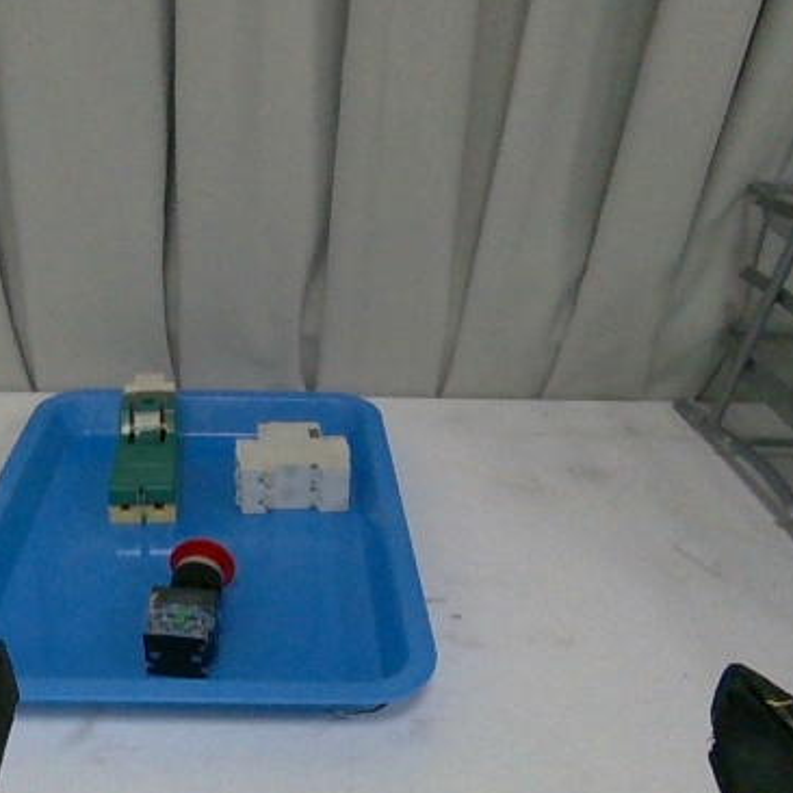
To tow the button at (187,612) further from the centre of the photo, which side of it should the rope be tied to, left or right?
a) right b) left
b) left
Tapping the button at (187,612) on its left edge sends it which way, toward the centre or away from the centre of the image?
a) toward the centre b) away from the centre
a) toward the centre
